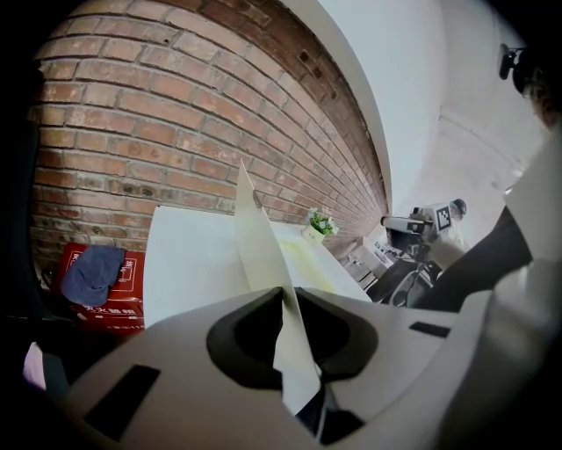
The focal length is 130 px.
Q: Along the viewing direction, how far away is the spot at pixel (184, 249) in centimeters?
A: around 29.7 centimeters
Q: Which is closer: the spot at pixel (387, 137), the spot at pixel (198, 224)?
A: the spot at pixel (198, 224)
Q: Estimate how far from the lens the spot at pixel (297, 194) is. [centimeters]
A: around 66.4 centimeters
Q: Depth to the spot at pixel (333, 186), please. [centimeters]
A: around 78.6 centimeters
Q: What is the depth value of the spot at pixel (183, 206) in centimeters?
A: around 38.8 centimeters
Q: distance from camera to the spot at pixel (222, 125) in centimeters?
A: around 30.4 centimeters
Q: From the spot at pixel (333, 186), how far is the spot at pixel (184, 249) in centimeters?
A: around 81.0 centimeters
